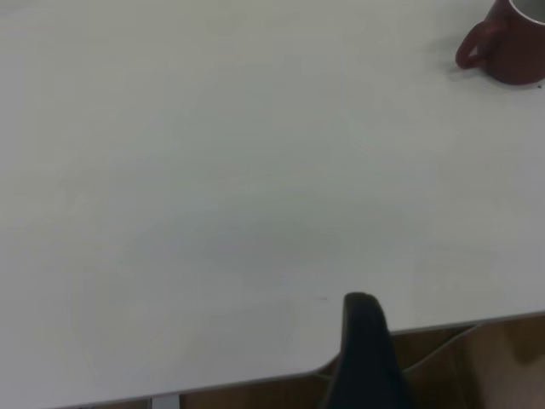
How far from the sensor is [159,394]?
44.8cm

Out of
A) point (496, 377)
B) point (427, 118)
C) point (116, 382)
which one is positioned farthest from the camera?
point (496, 377)

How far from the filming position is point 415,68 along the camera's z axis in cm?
59.1

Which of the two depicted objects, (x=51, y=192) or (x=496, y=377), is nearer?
(x=51, y=192)

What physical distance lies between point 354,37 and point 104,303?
1.318ft

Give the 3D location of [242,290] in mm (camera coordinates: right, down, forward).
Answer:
(-33, 74, 482)

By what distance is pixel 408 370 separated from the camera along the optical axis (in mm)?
1220

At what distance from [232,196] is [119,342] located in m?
0.172

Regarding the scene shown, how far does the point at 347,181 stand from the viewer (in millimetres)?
529

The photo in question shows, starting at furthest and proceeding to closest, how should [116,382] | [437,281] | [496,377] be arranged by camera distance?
[496,377], [437,281], [116,382]

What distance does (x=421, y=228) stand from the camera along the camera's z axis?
50.7cm

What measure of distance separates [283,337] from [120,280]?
0.524 ft

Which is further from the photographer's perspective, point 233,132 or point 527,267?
point 233,132

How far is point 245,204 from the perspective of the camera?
51.9cm

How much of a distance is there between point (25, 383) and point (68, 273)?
0.100 m

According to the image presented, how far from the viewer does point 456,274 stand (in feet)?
1.598

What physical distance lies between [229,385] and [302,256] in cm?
13.3

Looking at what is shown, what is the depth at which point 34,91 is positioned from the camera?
1.899 feet

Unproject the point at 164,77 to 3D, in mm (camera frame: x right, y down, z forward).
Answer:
(-127, -150, 587)

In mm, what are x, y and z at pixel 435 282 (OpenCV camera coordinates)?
(145, 66, 484)

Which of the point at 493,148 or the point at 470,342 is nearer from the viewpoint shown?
the point at 493,148

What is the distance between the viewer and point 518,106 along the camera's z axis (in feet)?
1.863

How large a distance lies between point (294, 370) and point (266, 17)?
40.7 cm
